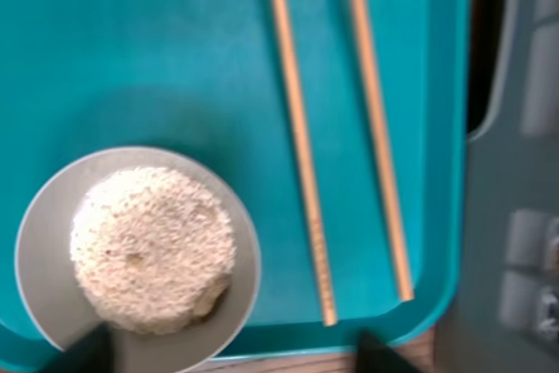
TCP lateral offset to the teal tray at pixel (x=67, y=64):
Left: 9.4 centimetres.
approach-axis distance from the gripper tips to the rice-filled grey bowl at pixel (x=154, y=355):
9.2 centimetres.
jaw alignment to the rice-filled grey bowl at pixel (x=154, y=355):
Left: 4.4 centimetres, down: 10.3 centimetres.
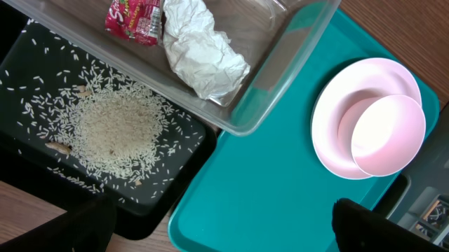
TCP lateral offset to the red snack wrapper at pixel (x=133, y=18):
Left: 10.5 centimetres.
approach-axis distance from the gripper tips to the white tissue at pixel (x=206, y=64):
18.9 centimetres.
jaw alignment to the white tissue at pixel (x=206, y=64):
Left: 2.1 centimetres, up: 2.3 centimetres.
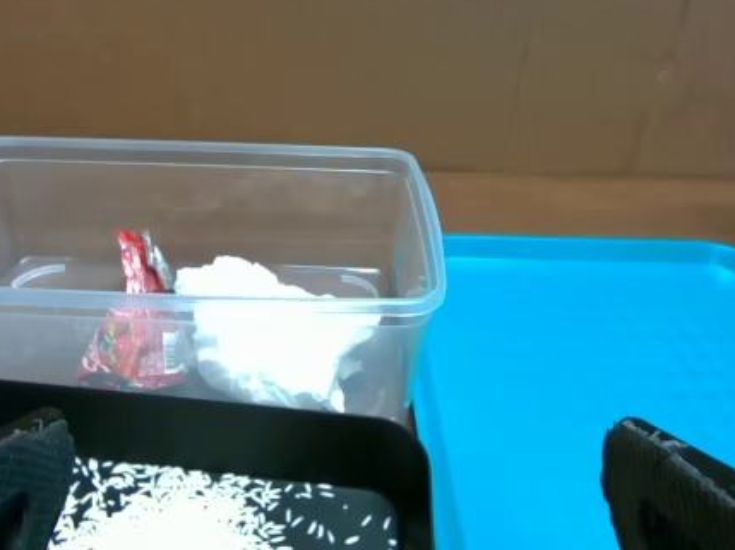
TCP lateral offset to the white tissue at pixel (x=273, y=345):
Left: 3.1 centimetres.
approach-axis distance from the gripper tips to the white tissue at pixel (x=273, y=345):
13.9 centimetres.
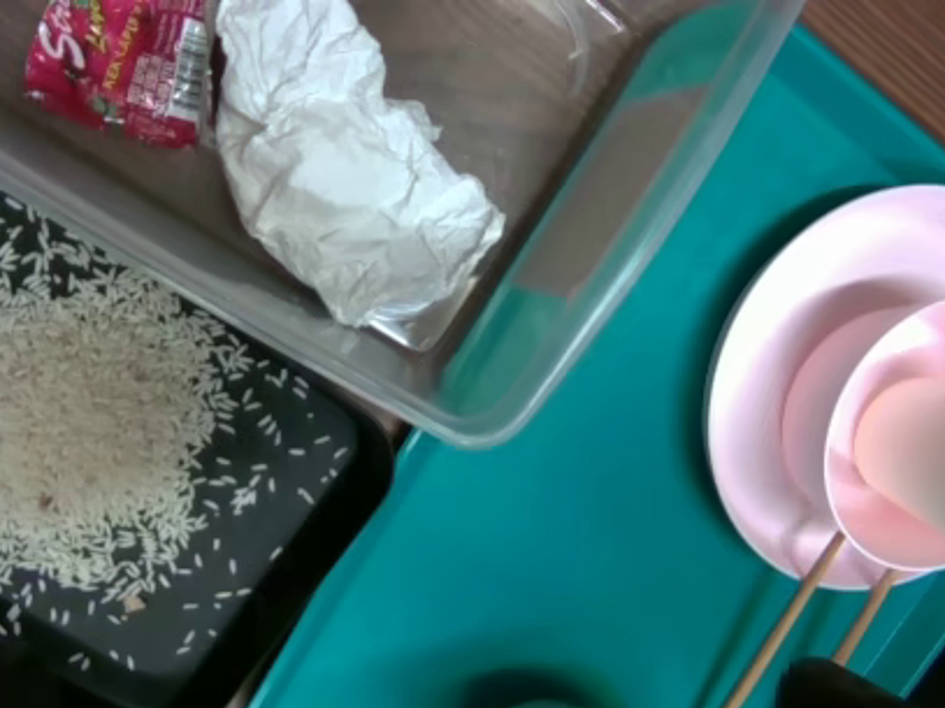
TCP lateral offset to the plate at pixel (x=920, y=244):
Right: 22.0 centimetres.
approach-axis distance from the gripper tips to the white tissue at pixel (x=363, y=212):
19.0 centimetres.
